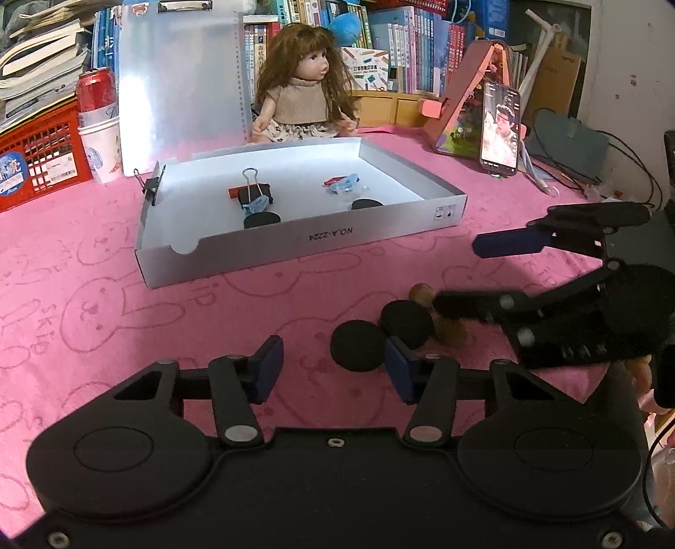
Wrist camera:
i need the depth for the surface at column 124, row 179
Report lengths in meters. No need to be exact. Its depth is about 0.39 m.
What is the depth value of the pink cloth at column 106, row 321? Report lengths in meters. No need to be exact. Close to 0.17 m.
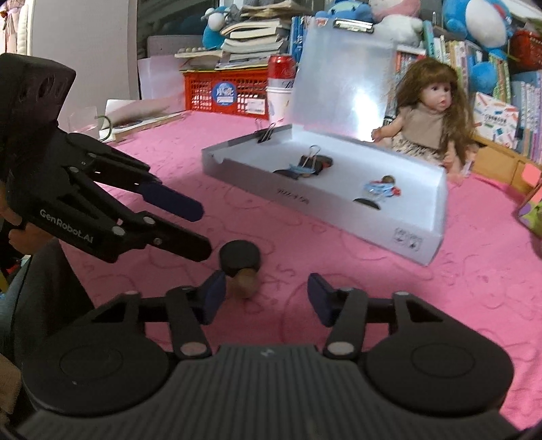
i need the depth for the surface at column 183, row 182
Report lengths in meters. No need to be exact. Its depth is about 0.32 m.
What is the depth value of the pink cloth at column 373, row 288? Report lengths in meters. No need to be exact. Close to 0.18 m.
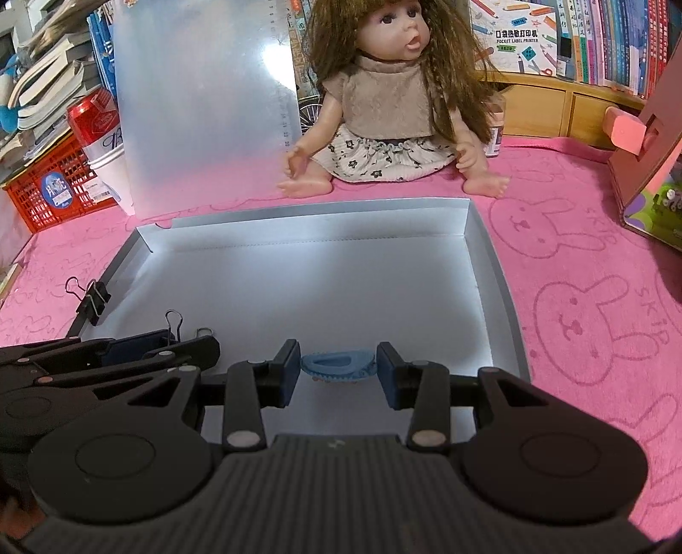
i need the depth for the blue hair clip at column 338, row 366
Report lengths in meters. No need to be exact. Its depth is about 0.16 m.
What is the depth value of the doll at column 392, row 106? Report lengths in meters. No need to be exact. Close to 0.26 m.
